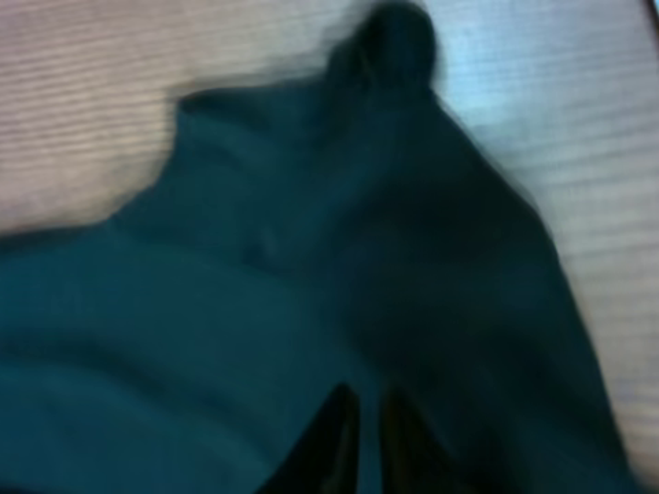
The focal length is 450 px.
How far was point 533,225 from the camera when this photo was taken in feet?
0.576

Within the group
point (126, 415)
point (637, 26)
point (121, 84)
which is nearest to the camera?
point (637, 26)

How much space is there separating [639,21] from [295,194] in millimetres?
148

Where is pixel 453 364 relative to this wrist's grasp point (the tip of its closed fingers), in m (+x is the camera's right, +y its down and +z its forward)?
(0.046, 0.016, 0.093)

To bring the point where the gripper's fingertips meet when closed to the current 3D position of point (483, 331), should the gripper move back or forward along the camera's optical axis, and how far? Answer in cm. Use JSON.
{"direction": "forward", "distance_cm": 8.8}

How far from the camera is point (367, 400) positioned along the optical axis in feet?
0.646

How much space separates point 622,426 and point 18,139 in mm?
313

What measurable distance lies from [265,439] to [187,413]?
4.1 cm

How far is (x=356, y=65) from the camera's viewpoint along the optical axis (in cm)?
18.1

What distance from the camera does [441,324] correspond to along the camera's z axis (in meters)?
0.187

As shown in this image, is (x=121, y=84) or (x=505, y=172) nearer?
(x=505, y=172)

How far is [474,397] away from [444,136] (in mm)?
111

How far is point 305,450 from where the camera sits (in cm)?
6.6

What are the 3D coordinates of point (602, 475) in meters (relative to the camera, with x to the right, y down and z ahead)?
(0.119, 0.100, 0.184)

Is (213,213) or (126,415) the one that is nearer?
(213,213)

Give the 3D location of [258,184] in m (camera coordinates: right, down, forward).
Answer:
(-0.030, -0.027, 0.197)

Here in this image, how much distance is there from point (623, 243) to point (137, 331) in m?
0.221

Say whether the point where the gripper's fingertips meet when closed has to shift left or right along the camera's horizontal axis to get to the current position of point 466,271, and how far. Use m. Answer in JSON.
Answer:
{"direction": "right", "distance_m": 0.049}

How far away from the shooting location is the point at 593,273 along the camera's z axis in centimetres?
17.5

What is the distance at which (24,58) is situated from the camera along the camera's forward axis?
0.220 m

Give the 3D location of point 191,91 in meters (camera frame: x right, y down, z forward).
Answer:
(-0.061, -0.069, 0.203)

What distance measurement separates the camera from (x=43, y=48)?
0.217m

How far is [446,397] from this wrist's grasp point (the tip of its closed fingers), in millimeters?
109

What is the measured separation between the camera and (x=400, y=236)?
0.185 metres

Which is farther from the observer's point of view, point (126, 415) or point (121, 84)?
point (126, 415)

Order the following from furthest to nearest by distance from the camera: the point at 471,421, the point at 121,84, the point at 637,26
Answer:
the point at 121,84 → the point at 471,421 → the point at 637,26

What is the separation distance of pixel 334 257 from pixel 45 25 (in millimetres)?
171
